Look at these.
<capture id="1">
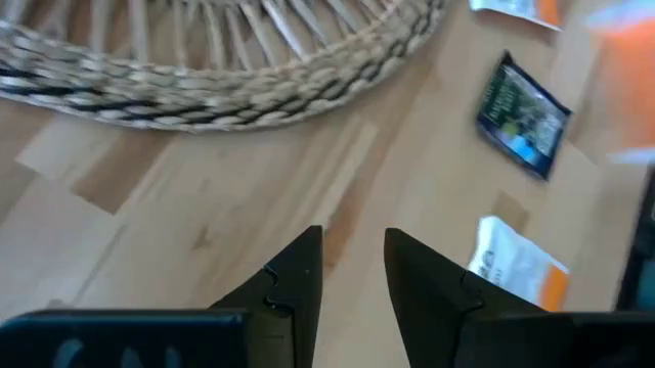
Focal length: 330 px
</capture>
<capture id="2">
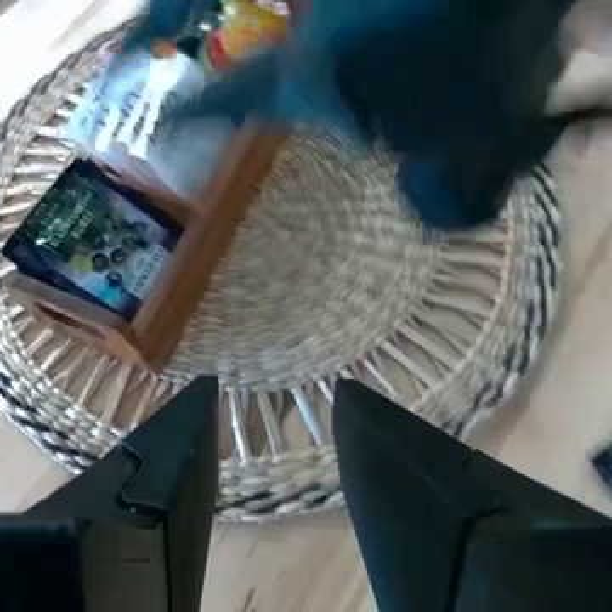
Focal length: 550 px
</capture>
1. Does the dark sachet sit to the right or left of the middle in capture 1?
right
